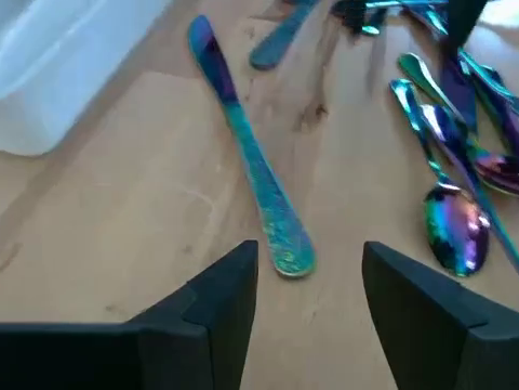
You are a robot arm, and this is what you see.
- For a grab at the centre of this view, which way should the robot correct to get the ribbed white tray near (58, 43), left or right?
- Left.
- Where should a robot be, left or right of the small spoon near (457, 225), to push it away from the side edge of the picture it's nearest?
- Right.
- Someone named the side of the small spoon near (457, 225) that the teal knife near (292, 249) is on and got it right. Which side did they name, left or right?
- Left.
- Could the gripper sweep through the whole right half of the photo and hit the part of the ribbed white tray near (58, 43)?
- No.
